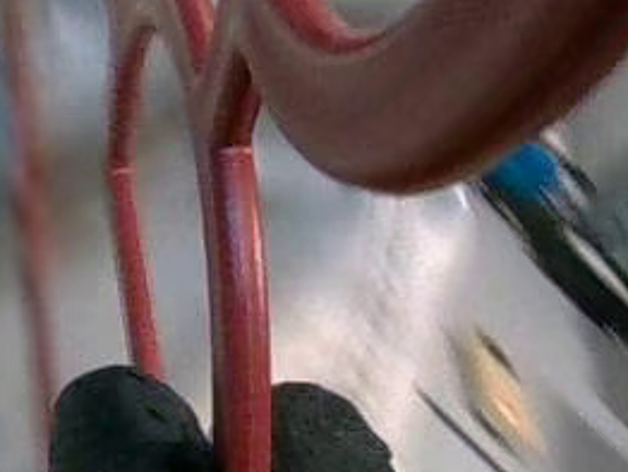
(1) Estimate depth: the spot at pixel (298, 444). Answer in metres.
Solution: 0.077 metres
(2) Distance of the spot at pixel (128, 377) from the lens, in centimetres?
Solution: 8.1 centimetres
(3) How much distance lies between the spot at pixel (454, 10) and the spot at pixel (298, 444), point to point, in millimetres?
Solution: 36 millimetres
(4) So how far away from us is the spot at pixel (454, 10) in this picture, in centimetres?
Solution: 5.8 centimetres
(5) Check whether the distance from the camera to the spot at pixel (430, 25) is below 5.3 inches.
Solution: yes
